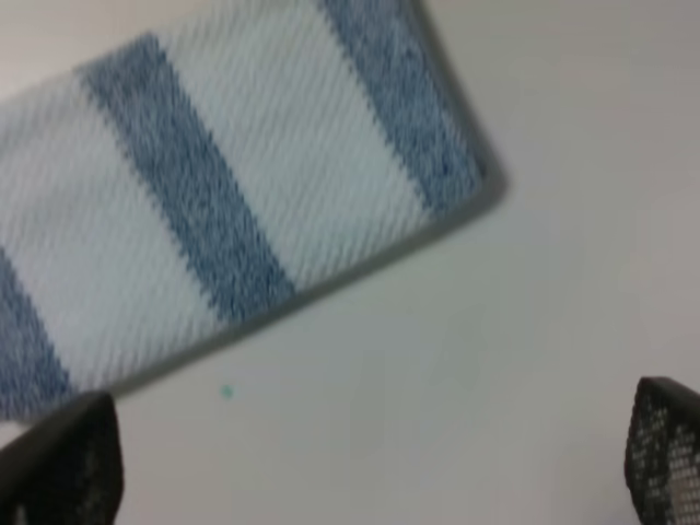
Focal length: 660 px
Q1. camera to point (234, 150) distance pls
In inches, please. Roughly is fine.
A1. 15 in, roughly.

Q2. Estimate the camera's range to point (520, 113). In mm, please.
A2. About 417 mm from the camera.

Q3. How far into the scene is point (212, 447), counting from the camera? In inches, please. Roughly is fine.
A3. That's 16 in.

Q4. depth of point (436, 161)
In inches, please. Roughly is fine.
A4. 15 in, roughly.

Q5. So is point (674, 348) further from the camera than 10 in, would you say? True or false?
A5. True.

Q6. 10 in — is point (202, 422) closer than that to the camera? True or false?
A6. False.

